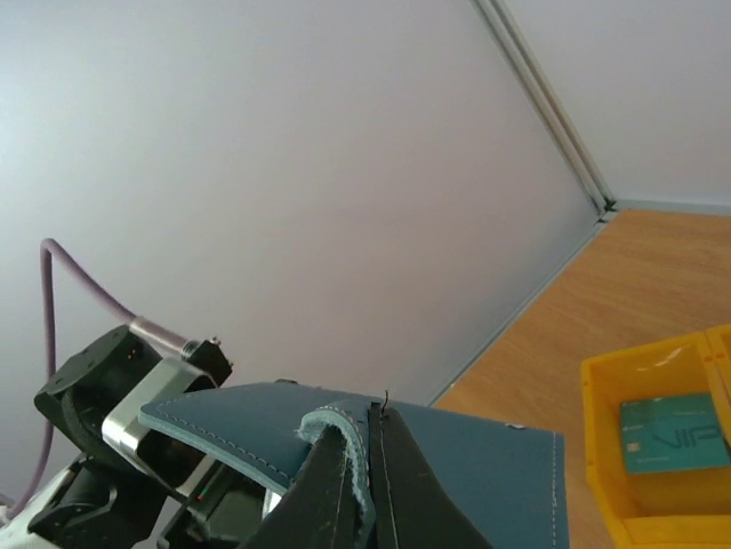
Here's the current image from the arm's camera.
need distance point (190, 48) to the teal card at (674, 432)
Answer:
roughly 70.3 cm
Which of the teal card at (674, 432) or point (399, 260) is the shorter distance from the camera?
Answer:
the teal card at (674, 432)
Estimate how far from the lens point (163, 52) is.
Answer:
roughly 56.4 cm
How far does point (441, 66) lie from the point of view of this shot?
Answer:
roughly 68.9 cm
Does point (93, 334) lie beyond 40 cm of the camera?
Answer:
yes
